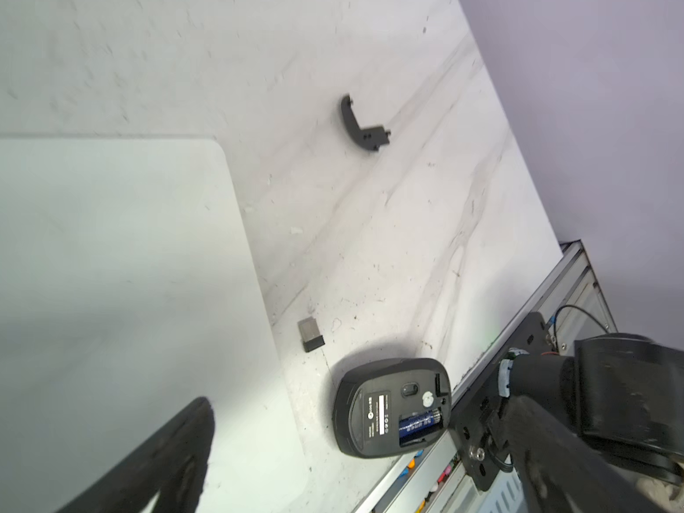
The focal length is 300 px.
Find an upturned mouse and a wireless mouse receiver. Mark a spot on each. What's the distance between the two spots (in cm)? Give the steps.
Upturned mouse: pixel (391, 408), depth: about 20.7 cm
Wireless mouse receiver: pixel (311, 335), depth: about 21.2 cm
Offset across the image: about 7.4 cm
Depth offset = 21.2 - 20.7 = 0.5 cm
Total distance = sqrt(offset across the image^2 + depth offset^2) = sqrt(7.4^2 + 0.5^2) = 7.4 cm
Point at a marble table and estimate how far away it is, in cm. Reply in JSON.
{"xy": [384, 243], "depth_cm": 27.1}
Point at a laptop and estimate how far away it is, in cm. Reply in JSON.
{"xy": [87, 285], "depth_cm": 14.4}
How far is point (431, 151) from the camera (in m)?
0.339
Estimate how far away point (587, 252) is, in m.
0.511
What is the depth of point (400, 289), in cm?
26.9
